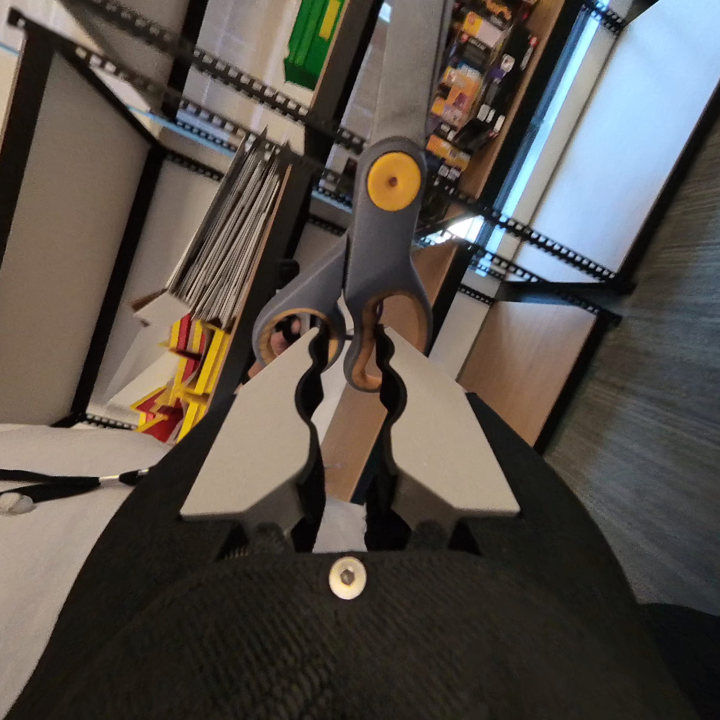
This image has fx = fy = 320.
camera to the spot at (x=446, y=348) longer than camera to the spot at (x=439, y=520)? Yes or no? Yes.
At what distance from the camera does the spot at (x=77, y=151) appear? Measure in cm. It's about 88.1 centimetres away.
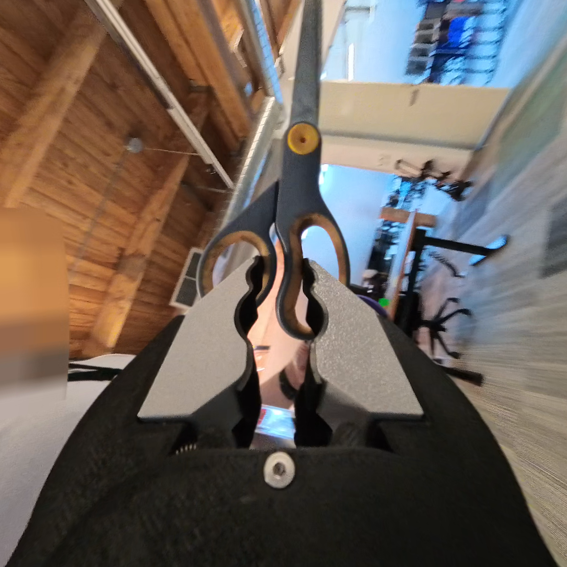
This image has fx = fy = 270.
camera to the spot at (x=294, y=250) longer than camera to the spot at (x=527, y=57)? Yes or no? No.
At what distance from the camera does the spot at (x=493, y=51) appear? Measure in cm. It's about 367.7 centimetres away.
